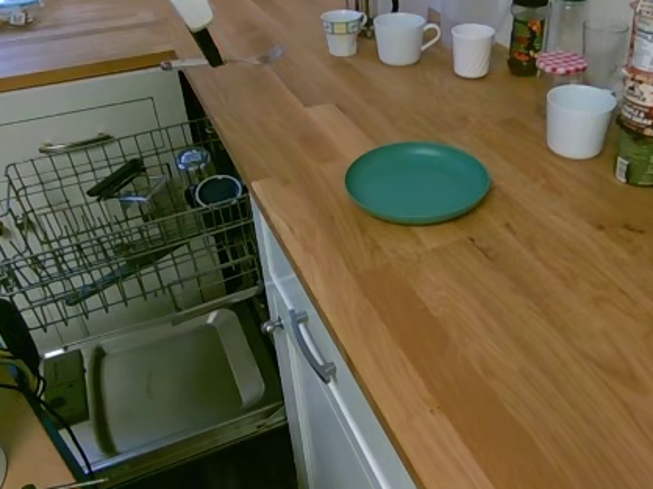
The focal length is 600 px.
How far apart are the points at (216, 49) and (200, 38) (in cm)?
3.2
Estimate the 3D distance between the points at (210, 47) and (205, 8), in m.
0.124
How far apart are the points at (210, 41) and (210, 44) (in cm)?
0.5
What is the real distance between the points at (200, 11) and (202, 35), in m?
0.103
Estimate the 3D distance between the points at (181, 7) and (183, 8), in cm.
0.3
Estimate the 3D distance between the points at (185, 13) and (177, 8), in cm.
1.1
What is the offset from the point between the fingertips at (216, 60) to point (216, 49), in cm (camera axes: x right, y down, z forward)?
0.7, -1.2, -2.2
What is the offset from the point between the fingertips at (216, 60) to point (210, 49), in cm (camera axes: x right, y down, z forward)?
0.0, -1.1, -2.8
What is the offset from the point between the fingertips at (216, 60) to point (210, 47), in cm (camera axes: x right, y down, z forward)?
0.0, -1.3, -3.0
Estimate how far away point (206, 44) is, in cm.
92.6
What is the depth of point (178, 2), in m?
0.795
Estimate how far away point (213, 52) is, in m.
0.940
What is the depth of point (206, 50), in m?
0.932
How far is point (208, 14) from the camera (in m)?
0.821
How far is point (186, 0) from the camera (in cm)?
79.9
